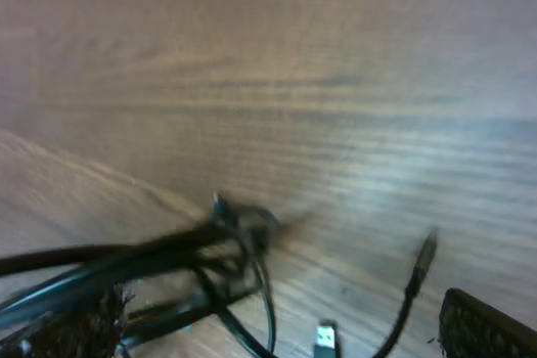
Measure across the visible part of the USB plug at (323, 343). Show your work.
Real span ≈ 1.7 cm
Edge pixels: (314, 343), (340, 343)
Apparent span = 340 − 314 = 26 px
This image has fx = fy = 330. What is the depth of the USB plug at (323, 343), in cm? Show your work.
Distance from the camera = focal length × real span ÷ apparent span = 330 × 1.7 ÷ 26 = 21.6 cm
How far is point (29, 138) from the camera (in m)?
0.362
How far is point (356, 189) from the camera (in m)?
0.225
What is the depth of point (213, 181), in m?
0.268
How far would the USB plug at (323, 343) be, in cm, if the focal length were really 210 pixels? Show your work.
Distance from the camera = focal length × real span ÷ apparent span = 210 × 1.7 ÷ 26 = 13.7 cm
